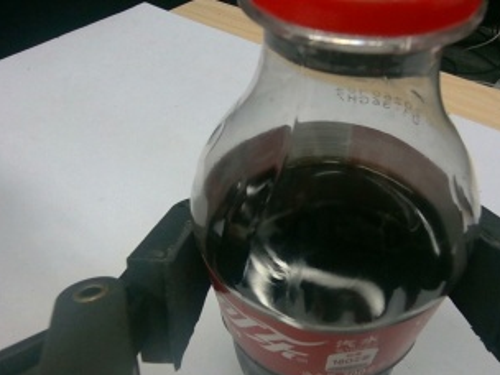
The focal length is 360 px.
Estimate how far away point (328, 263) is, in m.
0.06
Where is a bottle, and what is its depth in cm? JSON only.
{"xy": [336, 201], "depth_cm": 6.3}
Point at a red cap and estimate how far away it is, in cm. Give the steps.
Pixel: (384, 18)
Endpoints: (275, 18), (472, 18)
Size in the image = 472 - 275 = 197 px
Actual size ≈ 2.8 cm
Distance from the camera = focal length * actual size / size in the image = 360 * 2.8 / 197 = 5.1 cm
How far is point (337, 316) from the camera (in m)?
0.07
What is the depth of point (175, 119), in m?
0.30
